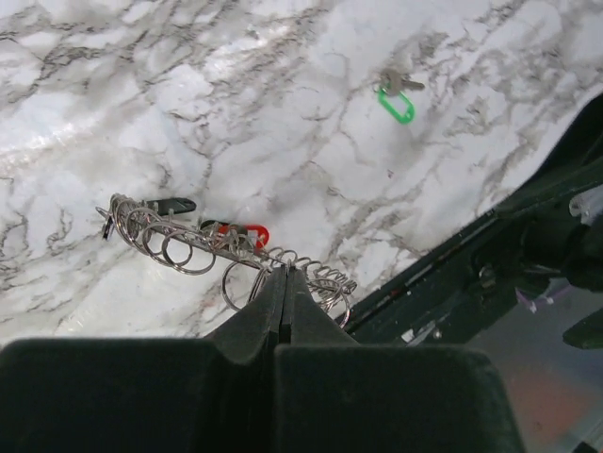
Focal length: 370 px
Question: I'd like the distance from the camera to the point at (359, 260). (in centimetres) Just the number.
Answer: 38.7

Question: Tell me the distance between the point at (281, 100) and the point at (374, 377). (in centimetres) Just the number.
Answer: 31.4

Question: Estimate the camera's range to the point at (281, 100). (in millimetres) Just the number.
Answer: 319

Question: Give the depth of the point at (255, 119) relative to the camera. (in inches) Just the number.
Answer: 12.3

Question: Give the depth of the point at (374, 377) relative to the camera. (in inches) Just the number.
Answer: 1.3

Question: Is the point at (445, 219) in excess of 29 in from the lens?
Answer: no

